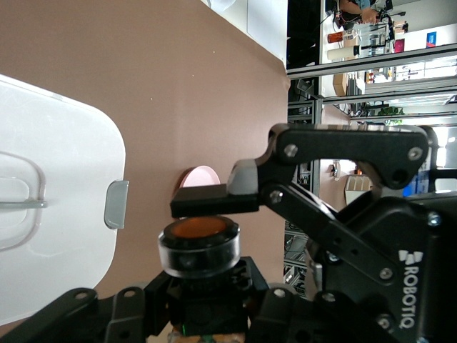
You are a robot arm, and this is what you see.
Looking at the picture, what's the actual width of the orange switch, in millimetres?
About 35 mm
